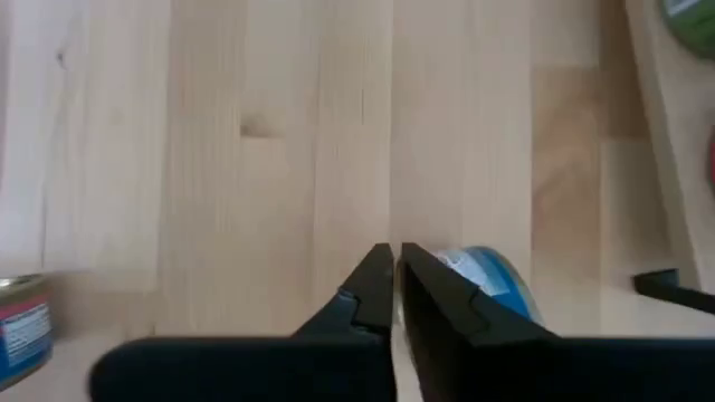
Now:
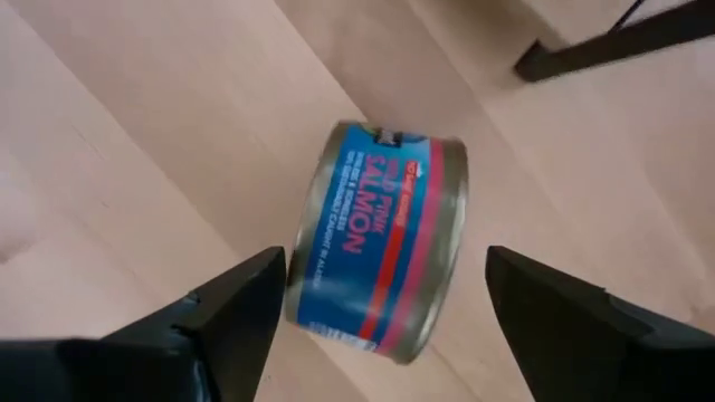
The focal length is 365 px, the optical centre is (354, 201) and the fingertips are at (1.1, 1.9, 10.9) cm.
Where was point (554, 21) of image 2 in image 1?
[706, 271]
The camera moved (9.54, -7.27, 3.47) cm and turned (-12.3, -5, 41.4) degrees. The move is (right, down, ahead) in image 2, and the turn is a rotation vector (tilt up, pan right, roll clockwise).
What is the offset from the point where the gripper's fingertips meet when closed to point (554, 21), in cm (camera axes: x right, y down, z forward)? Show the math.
In image 1: (706, 271)
Lens distortion: small
With the camera's turn undone = (706, 271) rotated by (12.3, 5, -41.4) degrees = (717, -100)
Parallax in x = 717 - 554 = 163 px
Pixels from centre = 717 - 354 = 363 px
Depth = (focal length * move right - pixels from centre * move ahead) / parallax = (365 * 9.54 - 363 * 3.47) / 163 = (3482.1 - 1259.61) / 163 = 2222.49 / 163 = 13.6 cm
Right of the camera ≈ 7.6 cm
Down from the camera ≈ -6.8 cm
From the fingertips = (right, down, depth) - fingertips = (7.6, -6.8, 13.6) - (1.1, 1.9, 10.9) = (6.5, -8.7, 2.7) cm
Would the fingertips close on that exact spot? no
